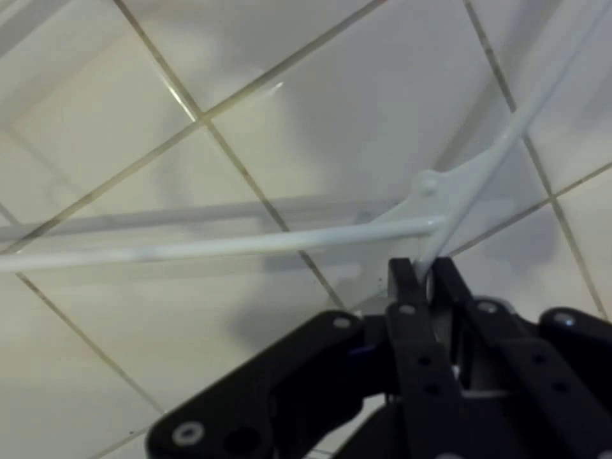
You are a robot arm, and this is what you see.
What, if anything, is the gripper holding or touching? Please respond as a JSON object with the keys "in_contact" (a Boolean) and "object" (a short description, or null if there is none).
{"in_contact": true, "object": "white hanger"}
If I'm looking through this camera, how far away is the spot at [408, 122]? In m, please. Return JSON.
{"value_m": 0.194}
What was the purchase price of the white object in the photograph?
The purchase price of the white object cannot be determined from the photograph.
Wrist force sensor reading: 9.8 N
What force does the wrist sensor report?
The wrist sensor reports a force of 9.8 N.
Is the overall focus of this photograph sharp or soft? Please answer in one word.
Soft
